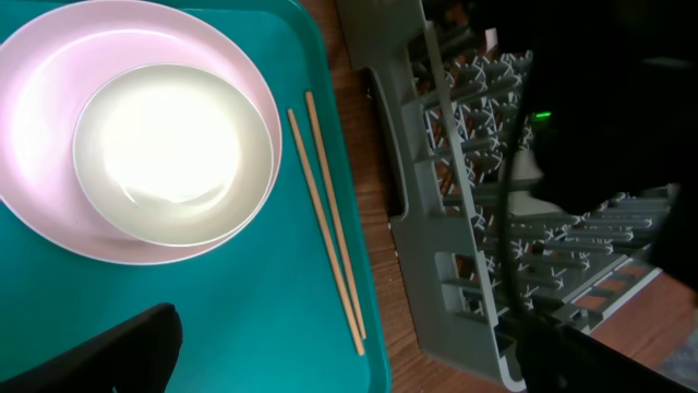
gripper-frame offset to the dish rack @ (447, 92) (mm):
77 right, 24 up, 215 forward
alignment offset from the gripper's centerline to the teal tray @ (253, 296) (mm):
80 left, 131 down
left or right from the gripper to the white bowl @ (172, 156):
left
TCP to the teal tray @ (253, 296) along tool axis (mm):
157
